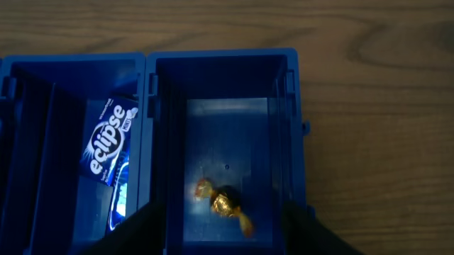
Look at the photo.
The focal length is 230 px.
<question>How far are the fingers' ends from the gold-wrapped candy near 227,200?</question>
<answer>about 10.9 cm</answer>
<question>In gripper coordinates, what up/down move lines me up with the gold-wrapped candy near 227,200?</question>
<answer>7.8 cm down</answer>
